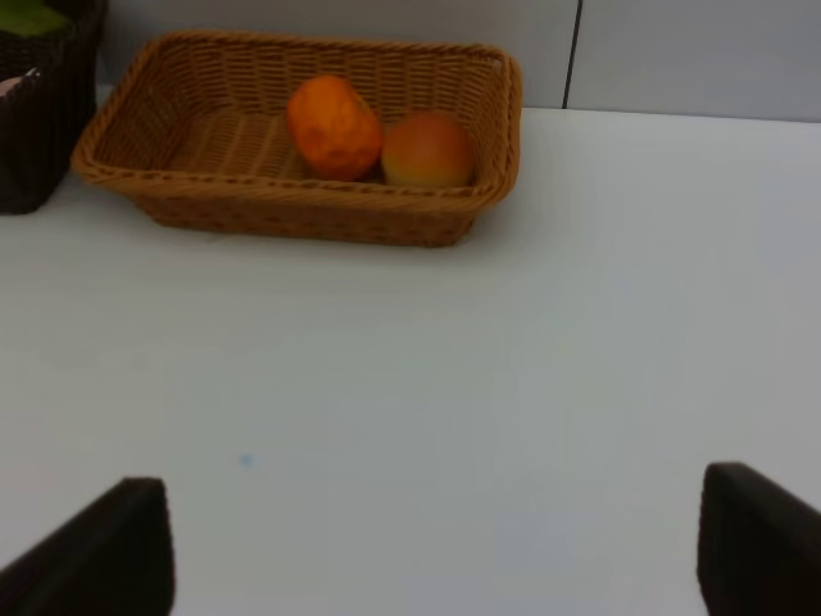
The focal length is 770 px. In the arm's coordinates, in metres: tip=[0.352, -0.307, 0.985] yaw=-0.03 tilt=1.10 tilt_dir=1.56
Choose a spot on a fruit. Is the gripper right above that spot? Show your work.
Fruit: at (335, 128)
Spot straight below the gripper: below the image
Error right in the image ~ -0.057 m
Error up in the image ~ 0.361 m
Image right, in the arm's axes = (cos(yaw), sin(yaw)) = (cos(-0.03), sin(-0.03)) = (1.000, -0.030)
Image up, in the arm's axes = (-sin(yaw), cos(yaw)) = (0.030, 1.000)
Move = error right * image right + error up * image up = -0.057 * (1.000, -0.030) + 0.361 * (0.030, 1.000) = (-0.046, 0.363) m
Target = tip + move = (0.352, -0.307) + (-0.046, 0.363) = (0.306, 0.056) m
Distance to move = sqrt((-0.046)**2 + 0.363**2) = 0.366 m
Lined up (within 0.02 m)? 0.366 >= 0.02, so no
